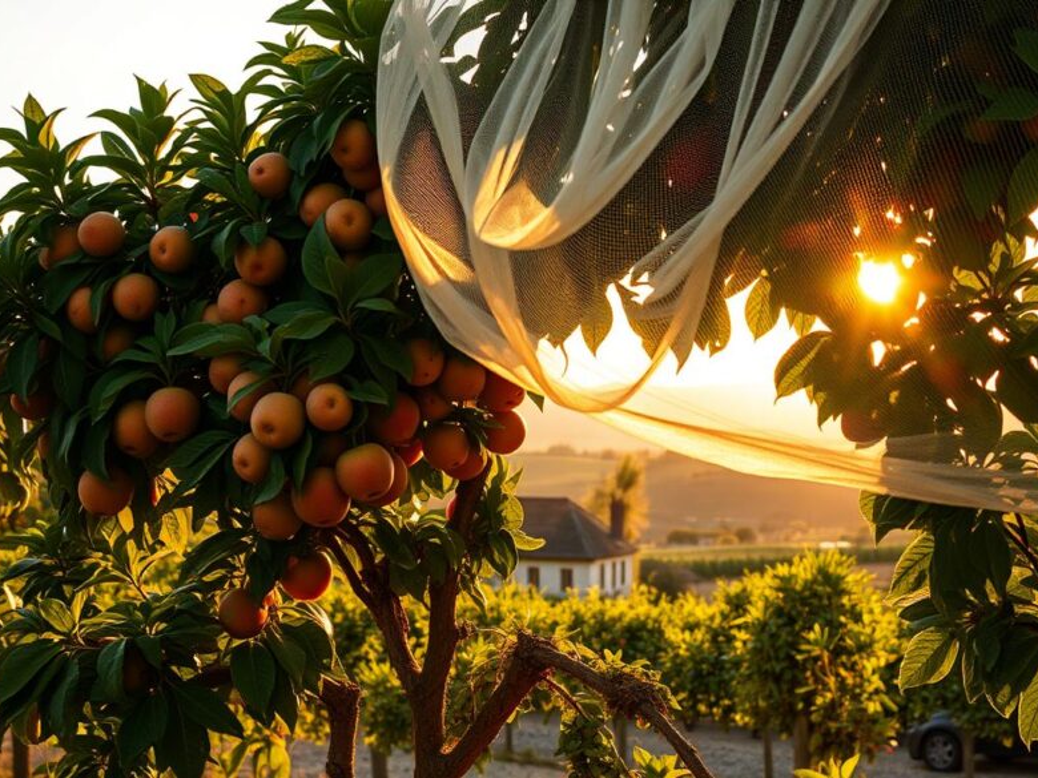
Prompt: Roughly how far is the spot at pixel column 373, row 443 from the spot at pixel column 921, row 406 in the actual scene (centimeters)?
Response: 74.9

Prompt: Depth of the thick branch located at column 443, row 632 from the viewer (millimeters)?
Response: 2790

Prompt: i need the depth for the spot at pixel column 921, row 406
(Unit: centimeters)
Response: 249.9

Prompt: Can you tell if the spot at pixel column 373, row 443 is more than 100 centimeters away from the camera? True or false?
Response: True.

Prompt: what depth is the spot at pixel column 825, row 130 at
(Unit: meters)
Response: 2.456

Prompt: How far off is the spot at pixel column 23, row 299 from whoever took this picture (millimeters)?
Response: 2636

